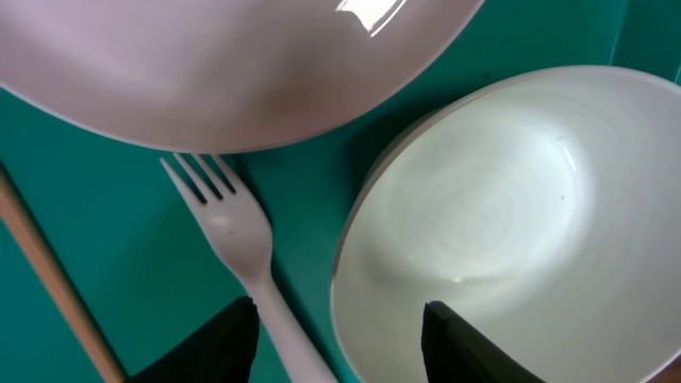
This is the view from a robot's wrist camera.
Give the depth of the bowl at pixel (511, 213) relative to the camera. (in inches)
5.5
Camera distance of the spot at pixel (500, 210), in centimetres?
13.9
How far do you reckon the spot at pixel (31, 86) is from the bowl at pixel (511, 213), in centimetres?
17.0
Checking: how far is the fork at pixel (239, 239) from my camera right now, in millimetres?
134
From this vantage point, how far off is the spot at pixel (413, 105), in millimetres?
125
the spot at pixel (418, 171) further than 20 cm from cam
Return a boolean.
False
